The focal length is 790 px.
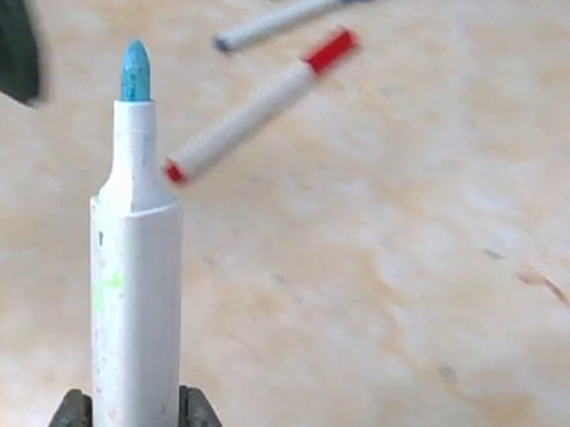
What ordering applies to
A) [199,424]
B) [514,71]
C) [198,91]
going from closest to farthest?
[199,424] → [514,71] → [198,91]

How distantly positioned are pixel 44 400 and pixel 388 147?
20.8cm

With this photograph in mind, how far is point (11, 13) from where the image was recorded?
16.4 cm

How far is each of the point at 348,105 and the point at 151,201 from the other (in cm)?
32.7

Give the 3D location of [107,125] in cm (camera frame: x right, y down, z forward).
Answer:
(-10.3, -5.0, 44.8)

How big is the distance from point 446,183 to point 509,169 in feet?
0.09

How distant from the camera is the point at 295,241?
0.38 metres

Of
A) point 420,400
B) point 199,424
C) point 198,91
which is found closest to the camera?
point 199,424

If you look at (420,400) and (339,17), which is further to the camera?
(339,17)

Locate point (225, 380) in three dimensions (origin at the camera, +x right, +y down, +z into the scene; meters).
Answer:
(-0.027, 0.076, 0.349)

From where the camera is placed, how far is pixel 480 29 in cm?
42.7

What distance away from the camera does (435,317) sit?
0.35 meters

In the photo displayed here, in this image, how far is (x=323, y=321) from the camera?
35.5 cm

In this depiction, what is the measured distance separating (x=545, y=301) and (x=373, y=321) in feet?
0.23

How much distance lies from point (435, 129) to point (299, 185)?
0.228ft

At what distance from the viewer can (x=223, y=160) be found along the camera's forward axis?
0.42m

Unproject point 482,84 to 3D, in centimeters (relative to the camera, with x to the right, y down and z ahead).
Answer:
(9.3, -6.1, 40.8)

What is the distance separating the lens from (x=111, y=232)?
0.10m

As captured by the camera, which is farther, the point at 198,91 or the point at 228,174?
the point at 198,91

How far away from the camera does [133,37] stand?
48.4 centimetres

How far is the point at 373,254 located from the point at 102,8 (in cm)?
25.6

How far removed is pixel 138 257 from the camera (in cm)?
10.0
